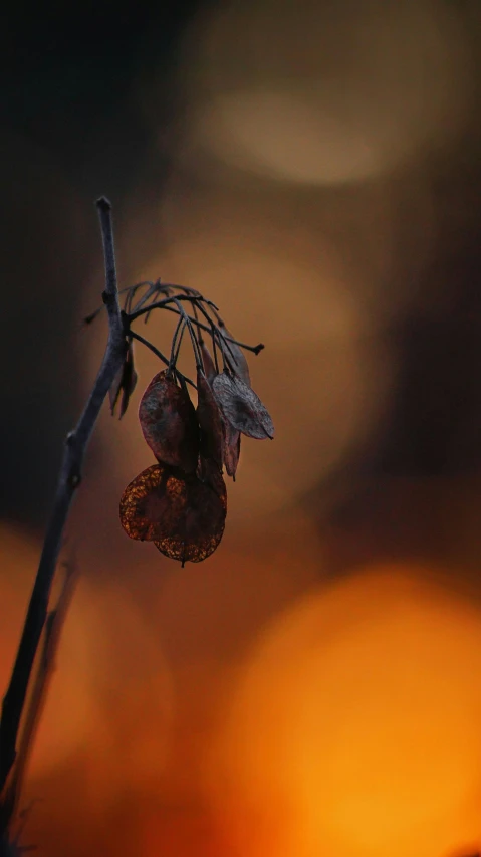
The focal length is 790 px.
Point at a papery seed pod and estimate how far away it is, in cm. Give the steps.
Position in the image: (174, 512)
Edges: (126, 488), (221, 537)
Size in pixels = √((221 − 126)² + (537 − 488)²) = 107 px
Actual size ≈ 2.3 cm
Distance = focal length × actual size ÷ size in pixels = 790 × 2.3 ÷ 107 = 17.0 cm
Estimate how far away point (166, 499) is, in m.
0.169
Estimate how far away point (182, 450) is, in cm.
16.4
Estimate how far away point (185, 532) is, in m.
0.168
